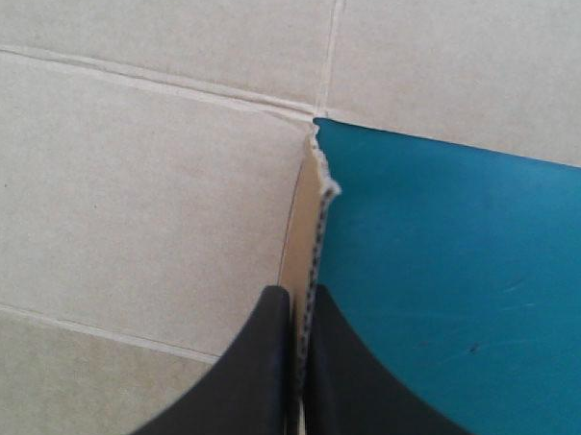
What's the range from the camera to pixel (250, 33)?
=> Roughly 155 millimeters
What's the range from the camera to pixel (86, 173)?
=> Roughly 180 millimeters
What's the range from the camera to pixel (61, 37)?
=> Roughly 163 millimeters
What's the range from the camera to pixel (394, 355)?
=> Roughly 192 millimeters
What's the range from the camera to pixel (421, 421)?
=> Roughly 67 millimeters
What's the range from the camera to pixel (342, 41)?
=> Roughly 152 millimeters
